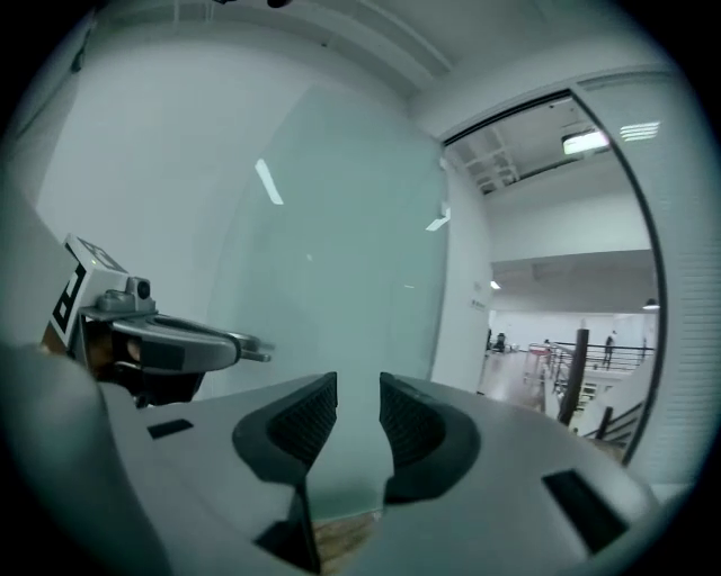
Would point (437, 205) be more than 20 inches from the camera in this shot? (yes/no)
yes
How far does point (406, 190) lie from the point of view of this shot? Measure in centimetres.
That's 98.7 centimetres.
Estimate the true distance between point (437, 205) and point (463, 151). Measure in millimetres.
1743 millimetres or so.
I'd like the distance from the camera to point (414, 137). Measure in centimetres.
Approximately 106.0 centimetres.
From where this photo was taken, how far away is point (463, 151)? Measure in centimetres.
Close to 161.2 centimetres.
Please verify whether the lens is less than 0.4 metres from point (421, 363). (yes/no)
no
